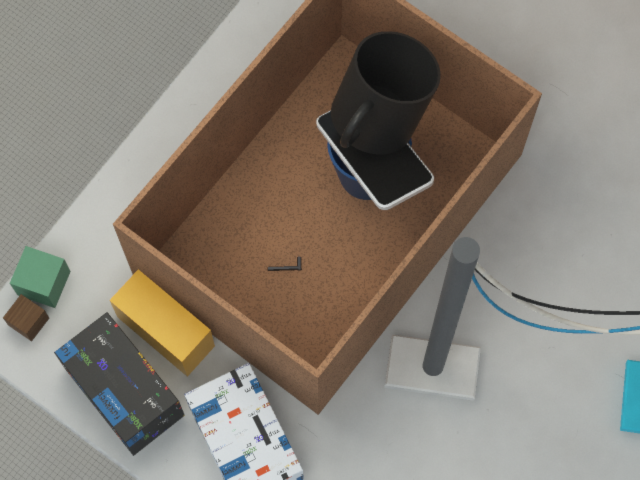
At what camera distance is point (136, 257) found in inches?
62.27

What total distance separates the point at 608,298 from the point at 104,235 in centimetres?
56.4

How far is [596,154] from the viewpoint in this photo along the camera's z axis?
5.662 feet

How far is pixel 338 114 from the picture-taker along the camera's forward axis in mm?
1574

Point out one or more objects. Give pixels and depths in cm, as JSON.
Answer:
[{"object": "block", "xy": [162, 322], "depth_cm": 159.4}]

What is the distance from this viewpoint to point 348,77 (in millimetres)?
1539

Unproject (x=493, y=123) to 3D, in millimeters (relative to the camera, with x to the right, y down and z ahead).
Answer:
(194, -130, 1690)

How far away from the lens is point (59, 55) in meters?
2.778

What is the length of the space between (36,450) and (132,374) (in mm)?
1037

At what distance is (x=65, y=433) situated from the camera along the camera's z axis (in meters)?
2.553

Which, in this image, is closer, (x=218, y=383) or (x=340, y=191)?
(x=218, y=383)

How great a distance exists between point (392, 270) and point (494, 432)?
0.690 feet

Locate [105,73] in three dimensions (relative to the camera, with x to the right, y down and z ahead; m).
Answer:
(-0.392, -0.304, 2.766)

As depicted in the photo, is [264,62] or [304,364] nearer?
[304,364]

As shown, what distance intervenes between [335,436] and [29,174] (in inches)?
49.20

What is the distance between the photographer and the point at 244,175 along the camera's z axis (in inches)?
67.52

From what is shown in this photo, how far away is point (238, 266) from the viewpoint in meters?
1.680

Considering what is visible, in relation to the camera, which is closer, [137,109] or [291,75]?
[291,75]
